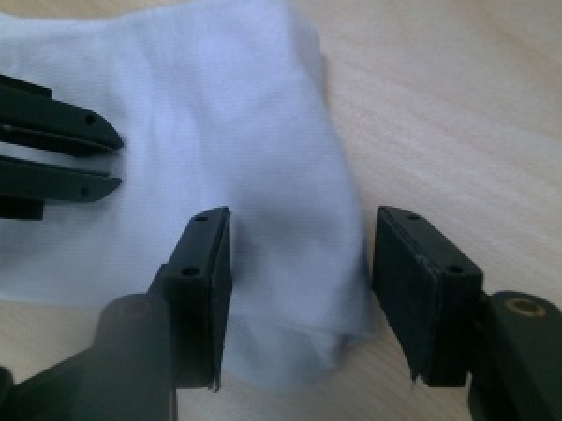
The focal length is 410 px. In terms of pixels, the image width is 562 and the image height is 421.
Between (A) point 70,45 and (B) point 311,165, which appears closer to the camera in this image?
(B) point 311,165

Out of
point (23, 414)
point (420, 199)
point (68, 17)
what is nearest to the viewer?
point (23, 414)

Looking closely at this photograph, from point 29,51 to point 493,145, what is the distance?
14.5 centimetres

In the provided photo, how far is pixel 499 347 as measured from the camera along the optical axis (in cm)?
6.1

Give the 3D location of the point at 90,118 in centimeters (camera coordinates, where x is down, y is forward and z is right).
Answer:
(-2.5, 10.9, -5.2)

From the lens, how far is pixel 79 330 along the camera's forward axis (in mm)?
137

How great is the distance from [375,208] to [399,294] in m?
0.040

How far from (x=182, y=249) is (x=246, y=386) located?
6.6cm

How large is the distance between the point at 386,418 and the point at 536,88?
0.326 ft

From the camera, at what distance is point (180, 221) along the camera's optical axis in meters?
0.108

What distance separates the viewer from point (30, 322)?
14.1 centimetres

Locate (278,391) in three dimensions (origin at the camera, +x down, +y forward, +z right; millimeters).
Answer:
(55, 121, -1)

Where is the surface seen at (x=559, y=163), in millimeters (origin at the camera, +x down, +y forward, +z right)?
(-12, 109, 73)

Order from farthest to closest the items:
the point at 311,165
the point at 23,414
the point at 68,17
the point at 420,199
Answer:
1. the point at 68,17
2. the point at 420,199
3. the point at 311,165
4. the point at 23,414

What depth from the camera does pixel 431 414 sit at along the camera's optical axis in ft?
0.373

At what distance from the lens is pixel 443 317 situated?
6.9 cm

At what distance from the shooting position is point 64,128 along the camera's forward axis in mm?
103

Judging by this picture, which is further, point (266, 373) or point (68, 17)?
point (68, 17)

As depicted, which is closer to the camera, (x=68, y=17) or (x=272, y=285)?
(x=272, y=285)

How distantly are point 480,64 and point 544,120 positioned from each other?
0.88 inches

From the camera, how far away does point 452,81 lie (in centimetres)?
11.5

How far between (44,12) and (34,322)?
0.112 m

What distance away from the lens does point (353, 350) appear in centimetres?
11.8
